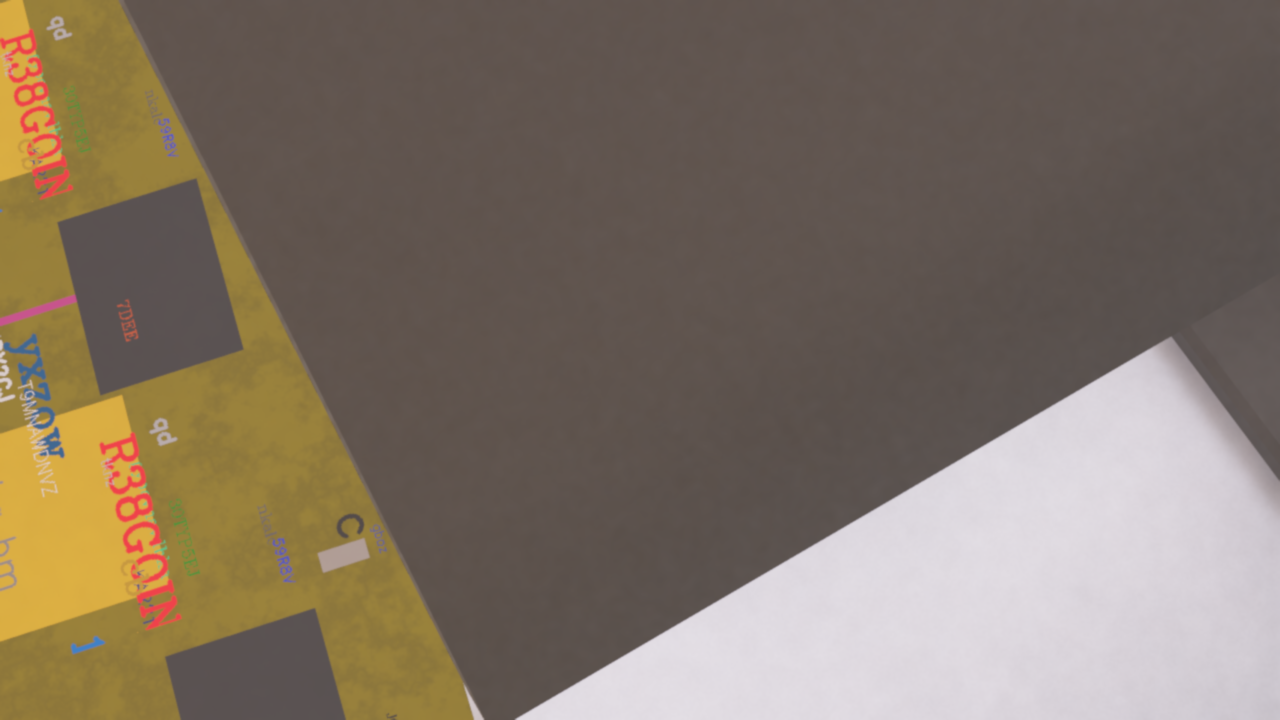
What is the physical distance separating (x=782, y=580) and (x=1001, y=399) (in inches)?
4.57

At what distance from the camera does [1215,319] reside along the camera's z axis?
54.2 cm

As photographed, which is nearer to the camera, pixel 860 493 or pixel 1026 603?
pixel 860 493

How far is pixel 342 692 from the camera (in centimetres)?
123.5

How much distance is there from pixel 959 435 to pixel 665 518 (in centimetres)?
6.7

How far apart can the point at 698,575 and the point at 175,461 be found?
0.899m

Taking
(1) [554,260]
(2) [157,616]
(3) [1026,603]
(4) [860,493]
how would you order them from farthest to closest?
(2) [157,616] → (3) [1026,603] → (4) [860,493] → (1) [554,260]

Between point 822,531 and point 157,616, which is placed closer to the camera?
point 822,531

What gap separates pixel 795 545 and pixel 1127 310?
0.069m

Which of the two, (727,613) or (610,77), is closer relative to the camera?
(610,77)

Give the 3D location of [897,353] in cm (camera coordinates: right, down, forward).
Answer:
(3.9, -0.1, 38.8)

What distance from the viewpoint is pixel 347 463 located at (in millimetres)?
1282

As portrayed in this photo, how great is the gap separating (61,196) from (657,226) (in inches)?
43.05

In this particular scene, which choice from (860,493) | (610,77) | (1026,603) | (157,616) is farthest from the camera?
(157,616)

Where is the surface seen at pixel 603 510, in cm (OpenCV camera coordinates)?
(-0.5, 2.2, 37.7)

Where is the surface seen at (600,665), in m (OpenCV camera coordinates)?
(-0.007, 0.052, 0.436)

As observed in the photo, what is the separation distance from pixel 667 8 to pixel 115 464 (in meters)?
1.062

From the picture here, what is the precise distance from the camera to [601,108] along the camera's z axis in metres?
0.277

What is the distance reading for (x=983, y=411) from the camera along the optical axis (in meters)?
0.432

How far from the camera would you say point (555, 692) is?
17.12 inches

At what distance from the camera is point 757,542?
16.77 inches

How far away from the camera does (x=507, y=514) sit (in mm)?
358

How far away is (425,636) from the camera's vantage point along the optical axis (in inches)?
48.92
